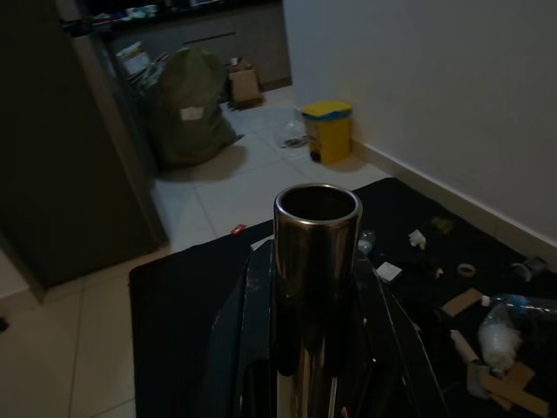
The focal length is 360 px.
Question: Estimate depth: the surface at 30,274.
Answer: 1087 millimeters

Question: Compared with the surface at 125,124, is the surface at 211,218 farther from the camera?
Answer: yes

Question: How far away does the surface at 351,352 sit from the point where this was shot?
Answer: 75 millimeters

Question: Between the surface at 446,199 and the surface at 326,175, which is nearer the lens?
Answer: the surface at 446,199

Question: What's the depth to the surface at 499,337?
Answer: 729 millimeters

